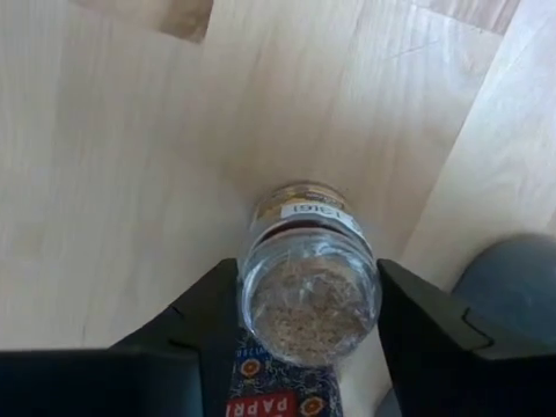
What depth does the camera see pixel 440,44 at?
About 12.3cm.
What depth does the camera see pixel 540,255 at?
About 13.2cm.
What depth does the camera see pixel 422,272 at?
About 15.0cm.
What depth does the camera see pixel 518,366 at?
About 4.9cm.
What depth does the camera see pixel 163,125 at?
About 13.4cm.
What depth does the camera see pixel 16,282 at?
About 15.8cm.
